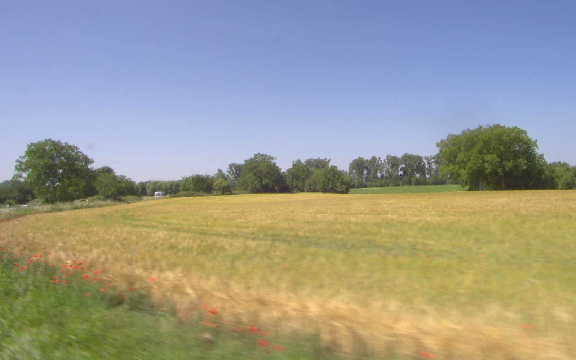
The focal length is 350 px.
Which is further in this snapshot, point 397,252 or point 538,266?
point 397,252

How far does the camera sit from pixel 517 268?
7.21 metres

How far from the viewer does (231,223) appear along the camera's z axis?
17.8m

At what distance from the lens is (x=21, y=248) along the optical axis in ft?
31.2

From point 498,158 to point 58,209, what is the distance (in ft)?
266

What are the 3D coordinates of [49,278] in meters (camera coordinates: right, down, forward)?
(-4.85, 1.95, 7.43)

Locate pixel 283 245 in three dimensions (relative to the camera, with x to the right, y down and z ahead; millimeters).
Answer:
(-114, 1962, 10847)

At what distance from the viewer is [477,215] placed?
17914 mm

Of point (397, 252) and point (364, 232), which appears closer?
point (397, 252)

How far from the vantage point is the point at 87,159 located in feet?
231

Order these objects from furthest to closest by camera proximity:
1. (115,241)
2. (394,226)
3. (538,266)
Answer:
(394,226)
(115,241)
(538,266)

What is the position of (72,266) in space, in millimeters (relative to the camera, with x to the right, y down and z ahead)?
(-4260, 1649, 7212)

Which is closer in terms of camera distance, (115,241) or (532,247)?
(532,247)

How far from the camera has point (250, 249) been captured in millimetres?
9976

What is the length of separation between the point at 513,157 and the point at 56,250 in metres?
88.9

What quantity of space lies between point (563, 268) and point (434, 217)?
982cm

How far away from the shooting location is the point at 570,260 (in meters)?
7.34

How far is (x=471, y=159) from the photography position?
76454mm

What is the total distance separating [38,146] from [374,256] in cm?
7271

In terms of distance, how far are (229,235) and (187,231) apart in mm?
2654

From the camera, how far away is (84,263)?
7282 mm

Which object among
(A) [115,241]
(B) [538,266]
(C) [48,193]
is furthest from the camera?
(C) [48,193]

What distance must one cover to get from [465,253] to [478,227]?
16.4 feet
